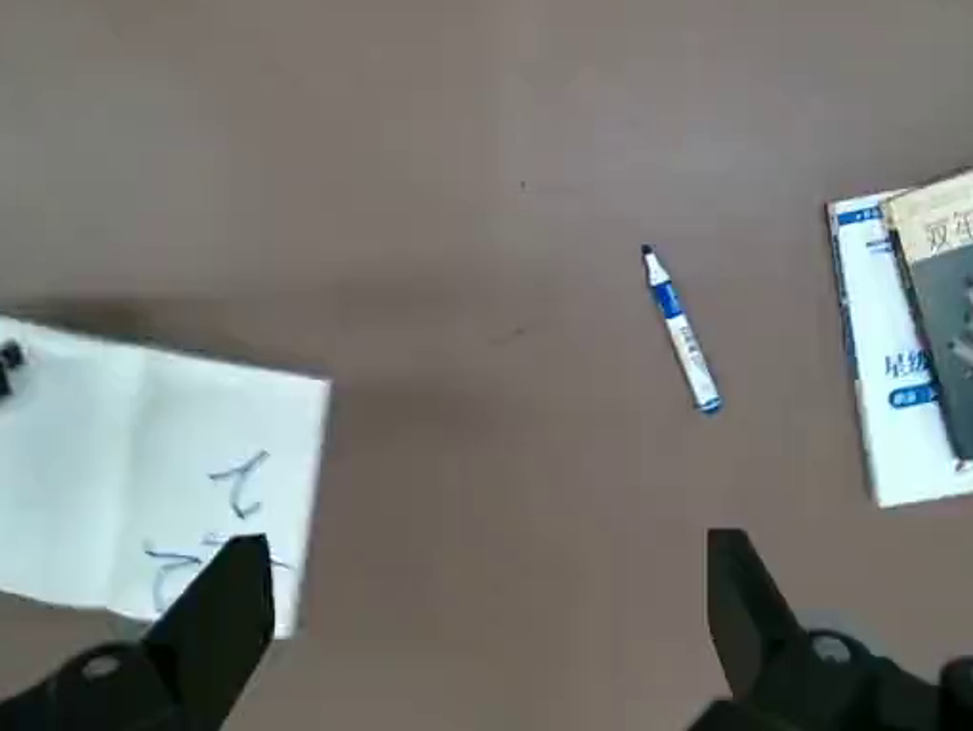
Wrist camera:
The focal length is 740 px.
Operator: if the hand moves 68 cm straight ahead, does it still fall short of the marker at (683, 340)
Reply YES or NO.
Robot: NO
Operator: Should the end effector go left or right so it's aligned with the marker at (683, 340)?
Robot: I'd say right.
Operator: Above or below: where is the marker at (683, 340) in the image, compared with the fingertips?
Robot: The marker at (683, 340) appears above the fingertips in the image.
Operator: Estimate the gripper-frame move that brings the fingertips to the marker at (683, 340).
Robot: It's 11.8 cm right, 4.1 cm down and 40.2 cm forward.
